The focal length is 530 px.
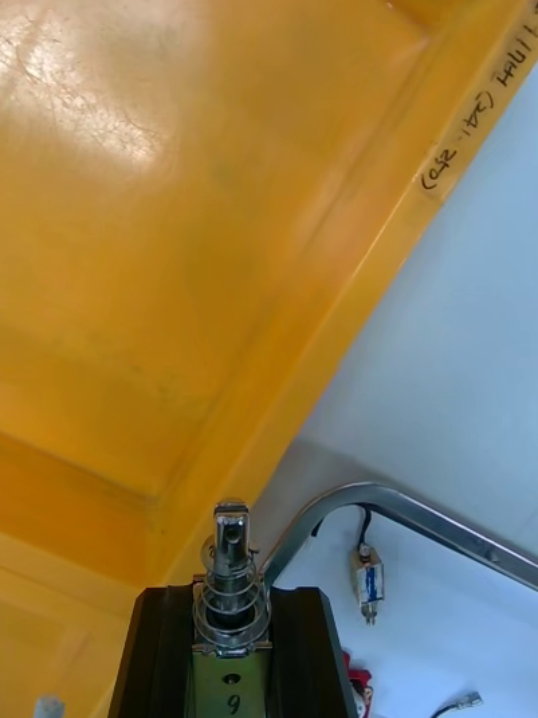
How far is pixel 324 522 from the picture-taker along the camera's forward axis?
0.998 ft

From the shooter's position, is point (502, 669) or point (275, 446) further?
point (502, 669)

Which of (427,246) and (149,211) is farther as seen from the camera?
(427,246)

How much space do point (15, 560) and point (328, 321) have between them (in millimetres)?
161

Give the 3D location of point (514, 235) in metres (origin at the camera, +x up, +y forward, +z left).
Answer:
(0.064, 0.278, -0.126)

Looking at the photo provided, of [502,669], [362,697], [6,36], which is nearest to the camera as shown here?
[6,36]

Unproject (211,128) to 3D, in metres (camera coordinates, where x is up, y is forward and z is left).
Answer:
(0.105, 0.237, 0.026)

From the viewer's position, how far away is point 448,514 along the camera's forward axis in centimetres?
32.0

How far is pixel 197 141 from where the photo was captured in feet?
0.782

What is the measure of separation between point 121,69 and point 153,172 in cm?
4.5

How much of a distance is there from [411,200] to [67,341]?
0.557 ft

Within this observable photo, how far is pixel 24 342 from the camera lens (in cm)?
25.1

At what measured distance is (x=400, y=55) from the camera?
241 millimetres

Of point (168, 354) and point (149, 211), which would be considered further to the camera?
point (168, 354)

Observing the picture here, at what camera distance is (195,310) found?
260mm

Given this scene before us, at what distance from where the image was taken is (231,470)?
21.5cm

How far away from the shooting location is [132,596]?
22.5cm

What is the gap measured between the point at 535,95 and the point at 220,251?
17.0 cm

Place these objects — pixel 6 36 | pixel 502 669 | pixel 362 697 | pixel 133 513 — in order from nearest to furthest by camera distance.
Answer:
pixel 6 36, pixel 133 513, pixel 362 697, pixel 502 669

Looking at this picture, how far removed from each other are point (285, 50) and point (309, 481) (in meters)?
0.217

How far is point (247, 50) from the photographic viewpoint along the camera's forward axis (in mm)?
231

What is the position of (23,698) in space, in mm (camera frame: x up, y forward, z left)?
(-207, 310, 149)

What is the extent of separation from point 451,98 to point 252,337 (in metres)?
0.135
